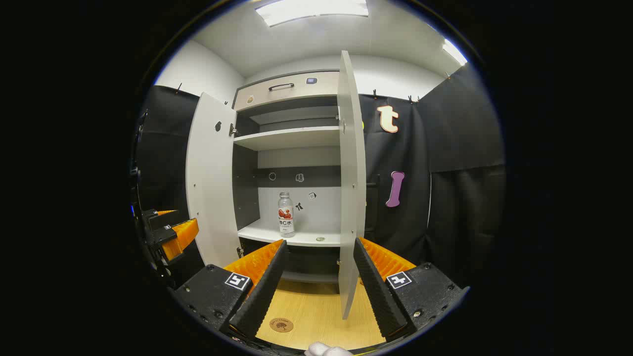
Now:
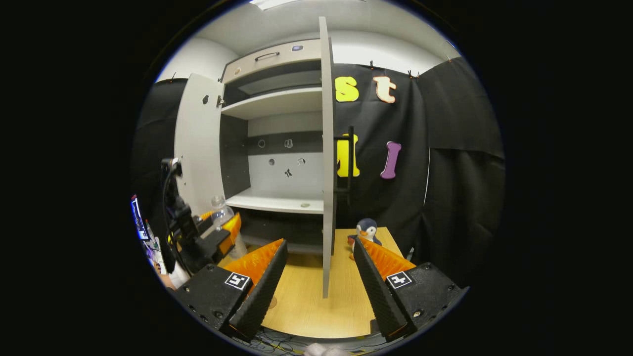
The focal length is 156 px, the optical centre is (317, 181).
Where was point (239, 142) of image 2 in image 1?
[250, 173]
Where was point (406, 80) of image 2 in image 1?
[407, 107]
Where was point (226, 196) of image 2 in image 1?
[238, 227]
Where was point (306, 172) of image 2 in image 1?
[317, 207]
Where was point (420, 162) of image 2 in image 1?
[422, 188]
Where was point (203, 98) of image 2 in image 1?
[215, 124]
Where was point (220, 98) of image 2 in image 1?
[233, 126]
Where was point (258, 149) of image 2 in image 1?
[269, 181]
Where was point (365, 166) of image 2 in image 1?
[371, 198]
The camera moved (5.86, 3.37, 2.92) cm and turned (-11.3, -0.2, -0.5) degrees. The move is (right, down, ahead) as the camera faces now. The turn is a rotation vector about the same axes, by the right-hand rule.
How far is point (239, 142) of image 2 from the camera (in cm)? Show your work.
In image 1: (250, 173)
Lens distortion: too large to triangulate
Depth ≈ 74.5 cm
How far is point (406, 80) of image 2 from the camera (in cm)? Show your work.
In image 1: (407, 107)
Lens distortion: too large to triangulate
Depth ≈ 89.2 cm
